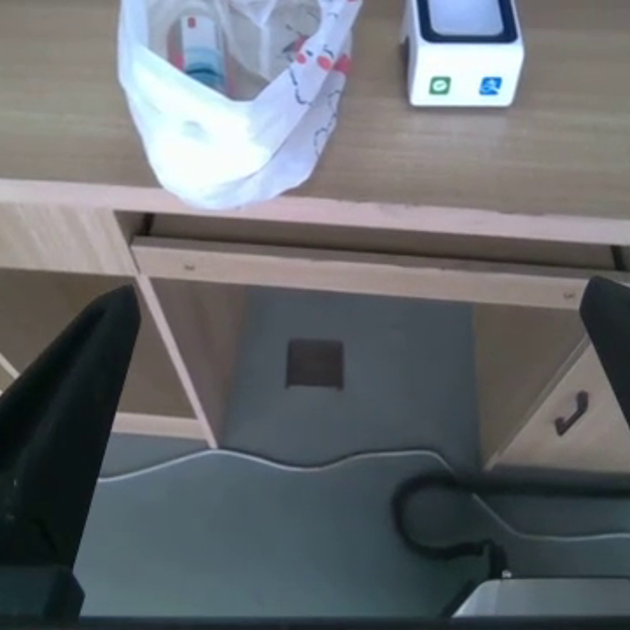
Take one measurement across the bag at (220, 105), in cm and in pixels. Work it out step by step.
Actual span ≈ 16.5 cm
Opposite edges: (128, 105), (336, 105)
Span in the image = 336 - 128 = 208 px
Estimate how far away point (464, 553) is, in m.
1.01
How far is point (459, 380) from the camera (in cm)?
119.2
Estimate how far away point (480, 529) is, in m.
1.04
